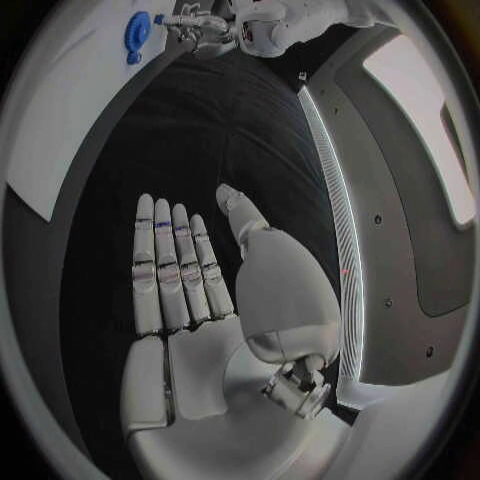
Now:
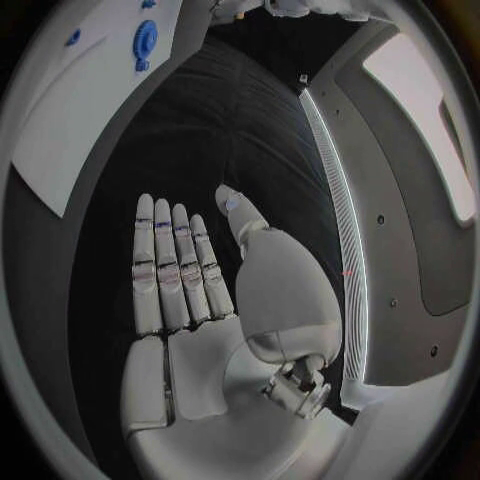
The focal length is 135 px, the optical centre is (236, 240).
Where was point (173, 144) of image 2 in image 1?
[170, 141]
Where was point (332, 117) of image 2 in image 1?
[331, 116]
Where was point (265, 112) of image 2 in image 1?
[264, 109]
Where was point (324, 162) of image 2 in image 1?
[322, 161]
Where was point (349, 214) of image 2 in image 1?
[346, 213]
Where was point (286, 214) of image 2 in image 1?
[284, 213]
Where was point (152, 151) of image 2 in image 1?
[148, 148]
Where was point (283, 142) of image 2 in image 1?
[282, 140]
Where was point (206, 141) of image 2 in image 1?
[204, 138]
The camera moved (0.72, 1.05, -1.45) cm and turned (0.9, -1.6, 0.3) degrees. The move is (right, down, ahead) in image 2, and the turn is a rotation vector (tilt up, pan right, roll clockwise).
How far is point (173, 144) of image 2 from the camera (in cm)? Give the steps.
Match in image 1: (170, 141)
Lens distortion: too large to triangulate
Estimated depth ≈ 64.4 cm
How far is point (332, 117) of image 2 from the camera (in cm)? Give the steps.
Match in image 1: (331, 116)
Lens distortion: too large to triangulate
Estimated depth ≈ 140.9 cm
